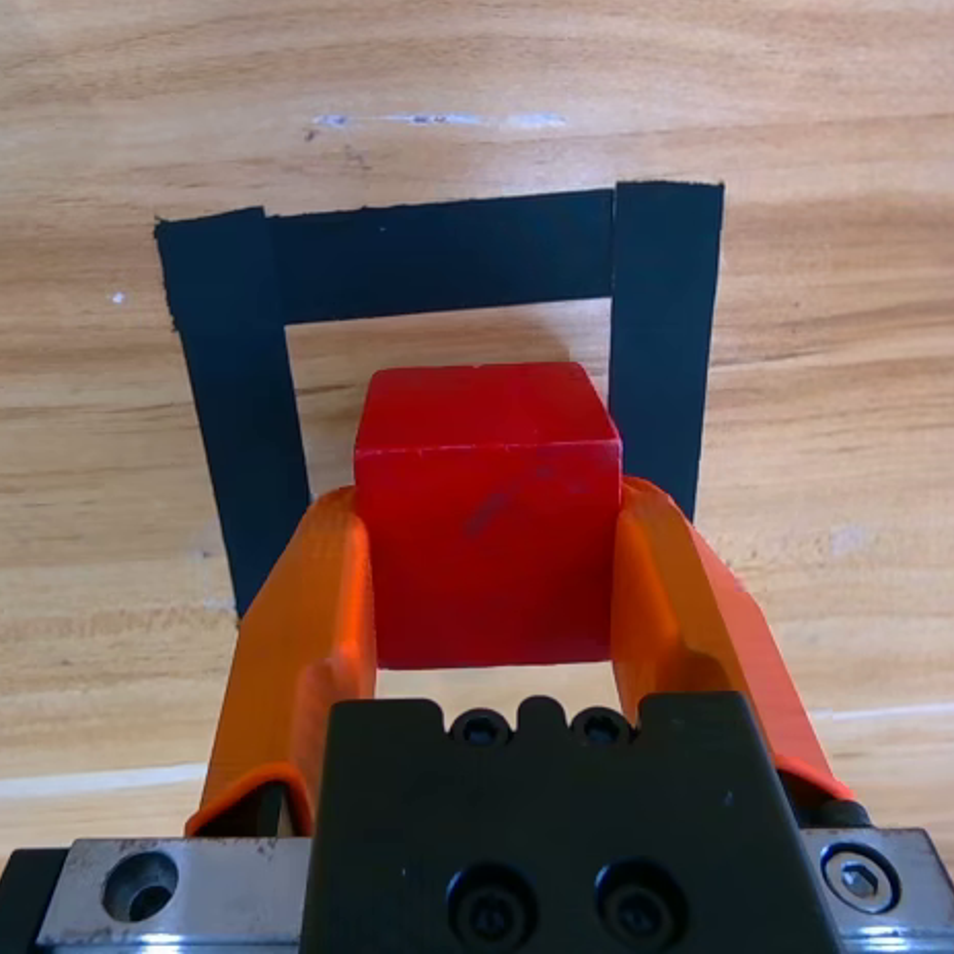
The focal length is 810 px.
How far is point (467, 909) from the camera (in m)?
0.065
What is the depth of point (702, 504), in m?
0.175
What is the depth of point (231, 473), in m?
0.167
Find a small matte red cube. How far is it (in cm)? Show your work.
Position in the image: (484, 506)
Edges: (363, 520), (618, 510)
Size in the image = √((618 − 363)² + (520 − 510)²) = 255 px
Physical size ≈ 3.9 cm
Depth = focal length × physical size ÷ size in the image = 810 × 3.9 ÷ 255 = 12.4 cm
